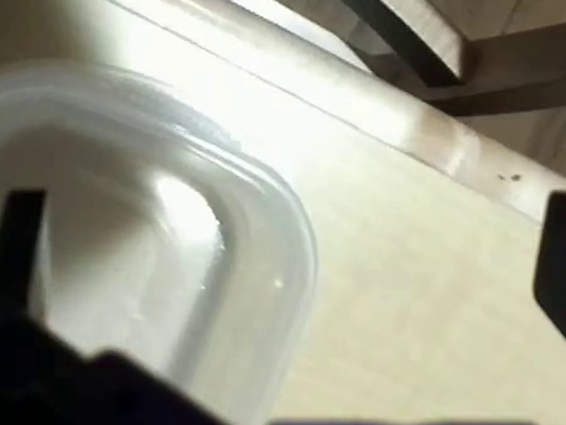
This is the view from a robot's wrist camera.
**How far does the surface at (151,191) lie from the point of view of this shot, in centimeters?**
39.4 centimeters.

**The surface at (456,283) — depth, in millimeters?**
440 millimeters.

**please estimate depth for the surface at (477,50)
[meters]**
0.648 meters.

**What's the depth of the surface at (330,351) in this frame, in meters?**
0.429 meters.

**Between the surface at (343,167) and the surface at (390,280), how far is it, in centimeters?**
5.7 centimeters.

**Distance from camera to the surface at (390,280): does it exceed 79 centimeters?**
No.

